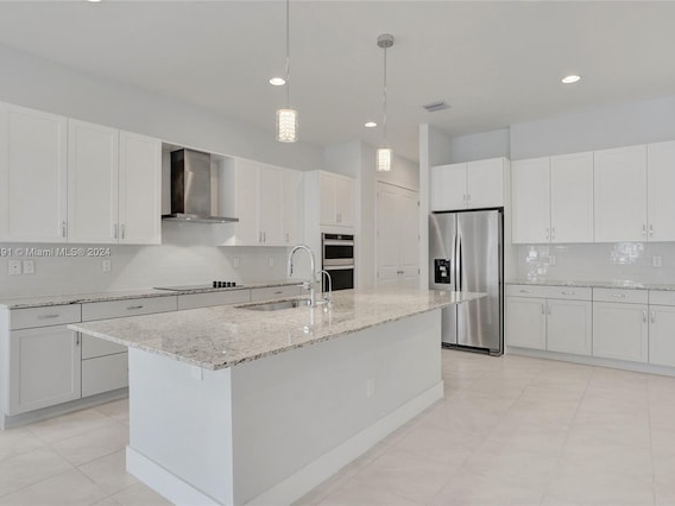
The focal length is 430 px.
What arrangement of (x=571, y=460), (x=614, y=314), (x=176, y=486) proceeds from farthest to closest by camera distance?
(x=614, y=314) > (x=571, y=460) > (x=176, y=486)

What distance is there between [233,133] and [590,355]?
15.4 feet

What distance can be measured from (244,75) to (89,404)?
9.95ft

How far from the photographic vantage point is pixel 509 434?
2.86 meters

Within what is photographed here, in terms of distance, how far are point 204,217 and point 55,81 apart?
167 cm

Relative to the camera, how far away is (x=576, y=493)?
2.15 meters

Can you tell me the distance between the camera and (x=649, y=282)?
4.60m

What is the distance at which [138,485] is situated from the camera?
223cm

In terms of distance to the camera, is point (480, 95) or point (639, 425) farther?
point (480, 95)

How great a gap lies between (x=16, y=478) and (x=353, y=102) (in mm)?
4082

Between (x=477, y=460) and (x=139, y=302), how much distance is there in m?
2.79

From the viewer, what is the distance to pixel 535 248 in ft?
17.4

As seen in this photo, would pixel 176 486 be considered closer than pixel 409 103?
Yes

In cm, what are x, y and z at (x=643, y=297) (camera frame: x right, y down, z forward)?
(301, 44, 422)

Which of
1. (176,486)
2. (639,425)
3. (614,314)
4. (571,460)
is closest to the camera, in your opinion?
(176,486)

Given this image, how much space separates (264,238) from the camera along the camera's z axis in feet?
16.8

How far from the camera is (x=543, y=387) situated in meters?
3.83

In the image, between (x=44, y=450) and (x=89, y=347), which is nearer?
(x=44, y=450)

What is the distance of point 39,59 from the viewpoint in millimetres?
3520

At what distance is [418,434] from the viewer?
2.84 meters

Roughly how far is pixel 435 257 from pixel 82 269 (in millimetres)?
3852

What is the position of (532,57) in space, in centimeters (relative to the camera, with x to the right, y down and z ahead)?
(162, -162, 355)

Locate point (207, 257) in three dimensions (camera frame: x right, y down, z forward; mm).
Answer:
(-1463, 46, 4832)
